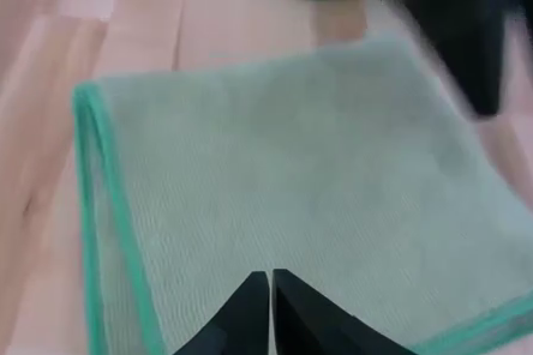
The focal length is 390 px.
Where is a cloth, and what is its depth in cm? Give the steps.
Location: (301, 180)
Edges: (80, 218), (513, 194)
Size in pixels = sqrt((513 - 80)^2 + (218 - 194)^2) = 434 px
Physical size: about 23.4 cm
Depth = focal length * physical size / size in pixels = 390 * 23.4 / 434 = 21.0 cm
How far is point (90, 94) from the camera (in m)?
0.212
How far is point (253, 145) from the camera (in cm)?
21.3
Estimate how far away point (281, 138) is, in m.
0.218
